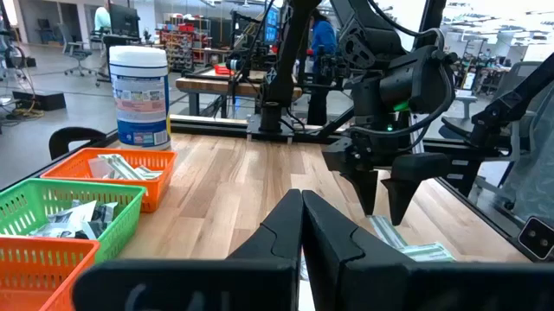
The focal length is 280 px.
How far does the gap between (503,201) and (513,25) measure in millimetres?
2493

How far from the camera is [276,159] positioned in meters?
0.646

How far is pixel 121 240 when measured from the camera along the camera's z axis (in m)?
0.317

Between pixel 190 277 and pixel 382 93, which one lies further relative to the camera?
pixel 382 93

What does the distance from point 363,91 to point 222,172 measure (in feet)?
1.030

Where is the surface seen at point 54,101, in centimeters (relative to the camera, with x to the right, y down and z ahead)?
(-291.8, -74.0, 358.9)

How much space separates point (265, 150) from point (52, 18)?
5.836 metres

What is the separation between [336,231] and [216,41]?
452.8 centimetres

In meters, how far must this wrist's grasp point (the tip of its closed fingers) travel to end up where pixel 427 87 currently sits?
0.274

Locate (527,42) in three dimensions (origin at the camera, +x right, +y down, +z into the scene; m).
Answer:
(2.770, -1.295, 3.099)

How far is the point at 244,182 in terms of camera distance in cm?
52.2

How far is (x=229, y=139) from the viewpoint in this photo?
743 millimetres

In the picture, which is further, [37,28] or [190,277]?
[37,28]

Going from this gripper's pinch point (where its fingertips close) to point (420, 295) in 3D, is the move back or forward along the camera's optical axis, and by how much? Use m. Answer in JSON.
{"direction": "back", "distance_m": 0.074}

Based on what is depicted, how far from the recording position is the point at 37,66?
453.4 cm

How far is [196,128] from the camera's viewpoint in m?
0.766

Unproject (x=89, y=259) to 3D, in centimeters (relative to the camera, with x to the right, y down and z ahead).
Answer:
(-17.0, 9.0, 24.8)

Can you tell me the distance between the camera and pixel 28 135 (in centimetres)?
277.4

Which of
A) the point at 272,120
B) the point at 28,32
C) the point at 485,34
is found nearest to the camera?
the point at 272,120

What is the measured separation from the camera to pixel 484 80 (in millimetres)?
3421

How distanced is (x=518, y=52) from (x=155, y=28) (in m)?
4.776

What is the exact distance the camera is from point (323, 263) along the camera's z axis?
73 mm

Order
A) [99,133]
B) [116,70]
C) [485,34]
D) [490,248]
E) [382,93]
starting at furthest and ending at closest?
[485,34], [99,133], [116,70], [490,248], [382,93]

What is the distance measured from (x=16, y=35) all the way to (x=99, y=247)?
596.4 cm

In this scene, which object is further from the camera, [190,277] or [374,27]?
[374,27]

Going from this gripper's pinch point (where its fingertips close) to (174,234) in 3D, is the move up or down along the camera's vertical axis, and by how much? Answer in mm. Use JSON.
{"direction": "down", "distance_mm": 82}

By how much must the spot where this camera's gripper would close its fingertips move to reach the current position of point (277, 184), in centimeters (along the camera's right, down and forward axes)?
(-1.4, 3.0, 42.0)
